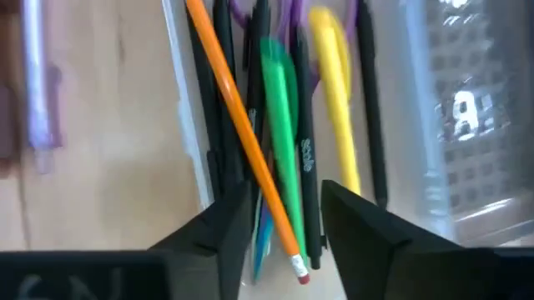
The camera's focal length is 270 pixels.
Quick sanity check: is the orange pencil at (242, 132) closer than 0.08 m to the end effector tips?
(A) Yes
(B) No
(A) Yes
